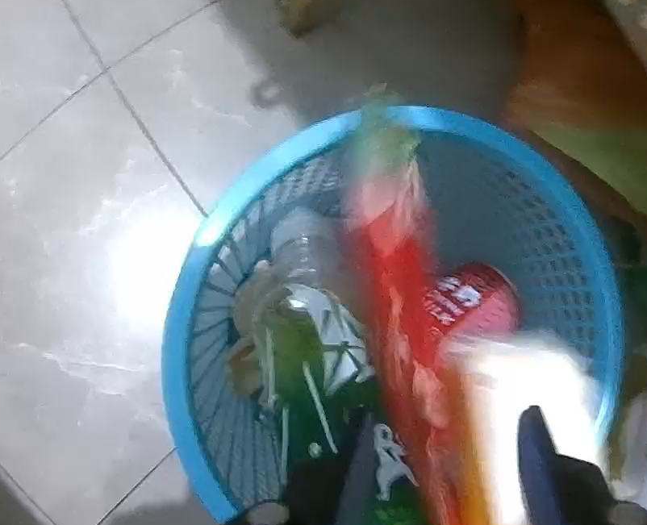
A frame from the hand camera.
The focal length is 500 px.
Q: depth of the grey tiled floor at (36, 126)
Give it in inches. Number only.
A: 14.6
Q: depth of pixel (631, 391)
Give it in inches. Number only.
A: 18.5
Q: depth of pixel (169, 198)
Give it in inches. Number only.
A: 15.7
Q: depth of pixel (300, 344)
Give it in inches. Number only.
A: 8.9
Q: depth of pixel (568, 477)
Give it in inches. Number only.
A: 3.1
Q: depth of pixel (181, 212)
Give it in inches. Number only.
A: 15.8
